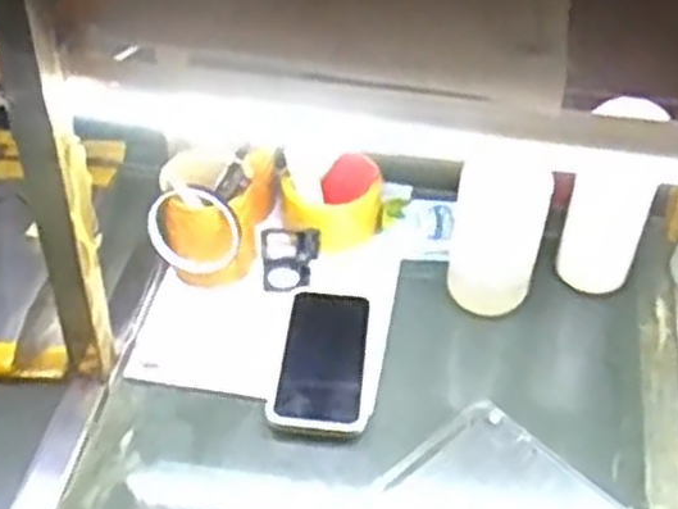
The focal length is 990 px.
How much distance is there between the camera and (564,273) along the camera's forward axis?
92.6 cm

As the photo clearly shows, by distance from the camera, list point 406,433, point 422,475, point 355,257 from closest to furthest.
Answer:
1. point 422,475
2. point 406,433
3. point 355,257

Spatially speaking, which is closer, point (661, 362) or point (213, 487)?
point (213, 487)

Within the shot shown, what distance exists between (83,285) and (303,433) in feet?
0.70

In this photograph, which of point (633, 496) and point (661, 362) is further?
point (661, 362)

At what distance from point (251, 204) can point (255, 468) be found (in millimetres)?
250

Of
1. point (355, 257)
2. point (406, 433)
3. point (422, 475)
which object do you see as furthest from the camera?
point (355, 257)

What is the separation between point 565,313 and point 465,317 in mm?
96

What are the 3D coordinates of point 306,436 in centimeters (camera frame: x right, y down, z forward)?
(-2.6, 14.8, 80.5)

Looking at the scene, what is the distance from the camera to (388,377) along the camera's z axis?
855 mm

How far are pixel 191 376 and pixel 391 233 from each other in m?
0.24

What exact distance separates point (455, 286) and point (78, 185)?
361mm

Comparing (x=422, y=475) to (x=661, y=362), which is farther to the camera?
(x=661, y=362)

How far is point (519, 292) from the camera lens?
882 millimetres

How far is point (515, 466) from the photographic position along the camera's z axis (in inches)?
30.85

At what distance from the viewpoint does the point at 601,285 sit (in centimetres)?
91.6

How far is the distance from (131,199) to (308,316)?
229 mm

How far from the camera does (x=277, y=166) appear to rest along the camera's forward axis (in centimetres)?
93.6

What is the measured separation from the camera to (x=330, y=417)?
2.601 ft

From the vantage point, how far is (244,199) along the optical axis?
2.916 ft

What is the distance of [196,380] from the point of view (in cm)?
84.6

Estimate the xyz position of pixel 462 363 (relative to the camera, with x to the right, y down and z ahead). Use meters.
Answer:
(0.117, 0.104, 0.948)

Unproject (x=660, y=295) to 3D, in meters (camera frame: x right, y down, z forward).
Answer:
(0.294, 0.038, 0.922)
